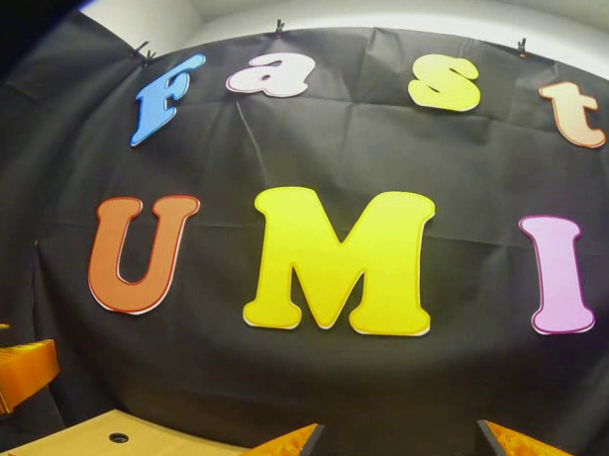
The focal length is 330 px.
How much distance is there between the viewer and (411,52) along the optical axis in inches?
31.55

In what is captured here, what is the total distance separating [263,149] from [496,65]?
0.76 meters

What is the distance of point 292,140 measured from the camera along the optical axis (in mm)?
708

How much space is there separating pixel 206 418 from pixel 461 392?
57.2 cm

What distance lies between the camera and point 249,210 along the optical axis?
659 millimetres

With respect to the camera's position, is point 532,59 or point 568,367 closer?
point 568,367

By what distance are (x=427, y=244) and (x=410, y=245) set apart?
3.3cm

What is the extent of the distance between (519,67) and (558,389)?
42.58 inches

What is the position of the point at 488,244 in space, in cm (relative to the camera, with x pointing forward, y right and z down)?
(54.8, 35.8, 2.8)

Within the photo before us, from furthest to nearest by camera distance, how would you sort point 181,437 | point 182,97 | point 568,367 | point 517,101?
point 182,97
point 517,101
point 181,437
point 568,367

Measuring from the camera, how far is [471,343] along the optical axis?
1.598 feet

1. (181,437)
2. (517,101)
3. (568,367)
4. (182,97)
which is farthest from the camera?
(182,97)

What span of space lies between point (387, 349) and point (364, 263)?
0.606 feet

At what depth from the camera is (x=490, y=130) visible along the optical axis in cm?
66.8

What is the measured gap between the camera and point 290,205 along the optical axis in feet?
2.10

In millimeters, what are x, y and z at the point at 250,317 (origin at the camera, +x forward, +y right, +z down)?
(582, -110, 184)

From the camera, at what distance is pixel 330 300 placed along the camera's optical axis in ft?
1.84

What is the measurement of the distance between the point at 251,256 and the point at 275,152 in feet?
0.87

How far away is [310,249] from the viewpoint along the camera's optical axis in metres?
0.60

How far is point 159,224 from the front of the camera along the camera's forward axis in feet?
2.27

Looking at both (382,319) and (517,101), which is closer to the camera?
(382,319)

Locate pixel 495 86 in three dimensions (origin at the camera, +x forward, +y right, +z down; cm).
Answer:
(72.2, 49.2, -50.3)
